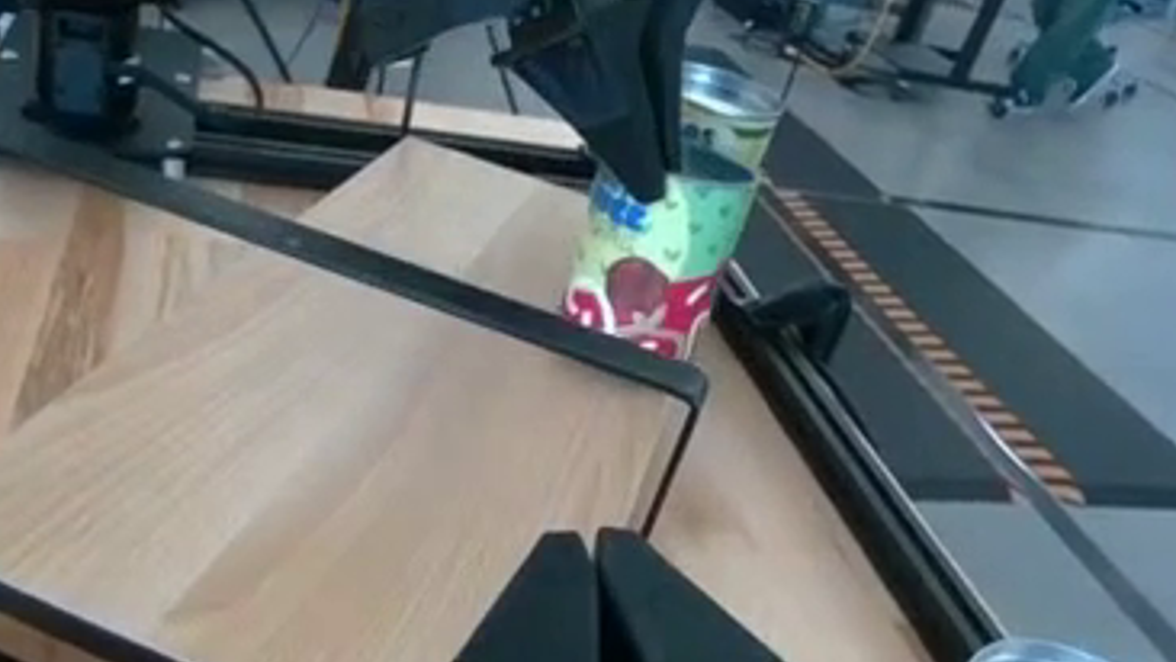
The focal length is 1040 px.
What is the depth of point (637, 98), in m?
0.38
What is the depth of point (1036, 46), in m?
4.17
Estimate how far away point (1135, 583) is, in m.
2.00
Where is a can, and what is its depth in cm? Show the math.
Location: (657, 249)
Edges: (588, 215), (723, 266)
Span in the image = sqrt((723 - 588)^2 + (266 - 215)^2) = 144 px
Actual span ≈ 6.0 cm
Distance = focal length * actual span / span in the image = 1040 * 6.0 / 144 = 43.3 cm
